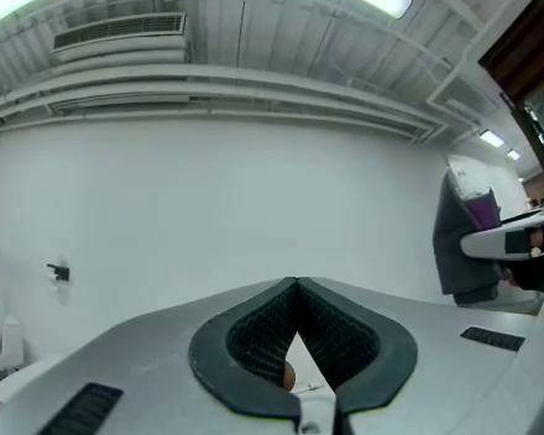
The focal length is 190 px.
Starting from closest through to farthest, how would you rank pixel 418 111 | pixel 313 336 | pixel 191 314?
pixel 191 314 < pixel 313 336 < pixel 418 111

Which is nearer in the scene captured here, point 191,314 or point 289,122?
point 191,314

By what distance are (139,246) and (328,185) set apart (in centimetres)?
163.7

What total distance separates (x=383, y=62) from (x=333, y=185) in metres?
1.470

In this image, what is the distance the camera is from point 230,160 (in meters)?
1.567

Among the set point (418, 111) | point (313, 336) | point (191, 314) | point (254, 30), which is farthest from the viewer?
point (418, 111)

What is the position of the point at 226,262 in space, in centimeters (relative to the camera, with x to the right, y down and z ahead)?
(-32.1, 32.4, 132.7)

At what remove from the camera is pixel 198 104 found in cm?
155.2

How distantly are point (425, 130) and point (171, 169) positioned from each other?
319.2 cm

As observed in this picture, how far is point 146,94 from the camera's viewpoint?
53.76 inches

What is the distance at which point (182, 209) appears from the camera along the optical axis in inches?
54.31

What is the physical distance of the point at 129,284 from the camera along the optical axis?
116.3 centimetres

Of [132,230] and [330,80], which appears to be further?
[330,80]

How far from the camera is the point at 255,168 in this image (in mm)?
1583

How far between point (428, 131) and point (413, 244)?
171.3cm

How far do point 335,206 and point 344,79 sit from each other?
1.409 metres

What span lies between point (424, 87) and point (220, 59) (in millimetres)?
2437

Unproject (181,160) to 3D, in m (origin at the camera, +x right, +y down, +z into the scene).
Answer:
(-0.792, -0.473, 1.485)

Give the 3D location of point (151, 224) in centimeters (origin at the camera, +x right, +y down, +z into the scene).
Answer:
(-90.6, 7.3, 130.6)

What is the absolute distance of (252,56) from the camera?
51.94 inches

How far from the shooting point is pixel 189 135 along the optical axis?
1.564 m

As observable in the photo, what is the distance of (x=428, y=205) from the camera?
1.839m

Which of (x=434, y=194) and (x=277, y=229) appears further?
(x=434, y=194)
